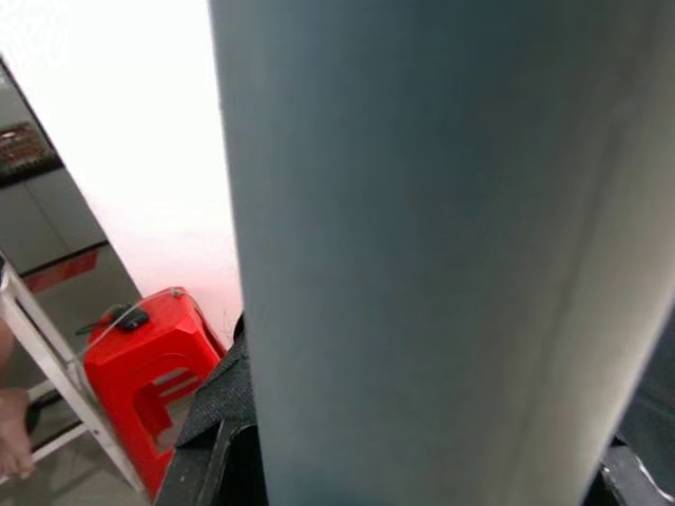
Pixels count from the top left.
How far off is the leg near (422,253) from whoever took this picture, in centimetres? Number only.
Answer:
4.5
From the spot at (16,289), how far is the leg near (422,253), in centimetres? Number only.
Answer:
115.0
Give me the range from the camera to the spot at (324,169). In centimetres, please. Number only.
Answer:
4.5
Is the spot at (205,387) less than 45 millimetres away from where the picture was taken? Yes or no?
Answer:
No.
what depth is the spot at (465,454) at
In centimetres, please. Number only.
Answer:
5.6
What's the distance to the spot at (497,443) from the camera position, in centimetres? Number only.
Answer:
5.5
